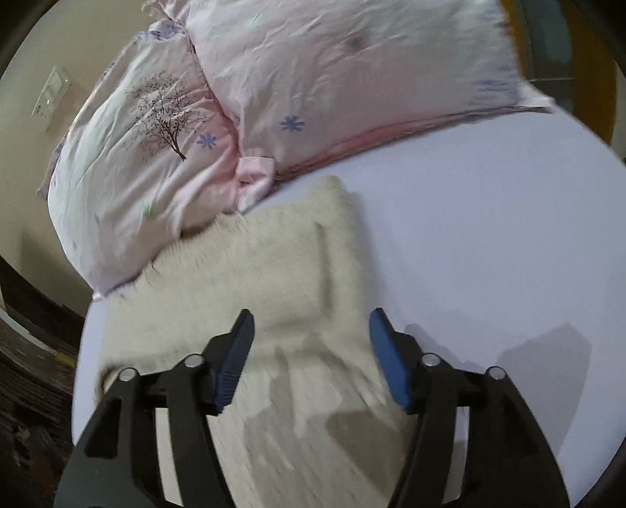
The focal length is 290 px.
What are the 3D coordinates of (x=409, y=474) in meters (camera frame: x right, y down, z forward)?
(0.018, 0.040, 0.040)

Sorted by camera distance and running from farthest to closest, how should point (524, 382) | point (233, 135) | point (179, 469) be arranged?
point (233, 135)
point (524, 382)
point (179, 469)

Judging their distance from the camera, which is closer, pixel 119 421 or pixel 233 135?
pixel 119 421

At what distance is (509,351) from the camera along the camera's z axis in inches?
4.45

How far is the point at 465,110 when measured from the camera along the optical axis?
23.2cm

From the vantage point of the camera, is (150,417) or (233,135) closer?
(150,417)

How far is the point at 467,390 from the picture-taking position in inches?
2.34

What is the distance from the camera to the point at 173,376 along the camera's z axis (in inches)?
2.55

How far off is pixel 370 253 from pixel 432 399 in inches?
5.75

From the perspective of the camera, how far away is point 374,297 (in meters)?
0.173

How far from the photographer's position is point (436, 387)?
0.061m

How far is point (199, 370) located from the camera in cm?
6.8

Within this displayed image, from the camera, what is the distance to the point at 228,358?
0.078m

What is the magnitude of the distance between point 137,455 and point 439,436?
0.067 metres

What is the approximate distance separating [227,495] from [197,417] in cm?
2.1

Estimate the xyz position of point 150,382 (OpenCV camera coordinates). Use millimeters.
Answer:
(-46, 33, 63)

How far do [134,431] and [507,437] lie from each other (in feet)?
0.292
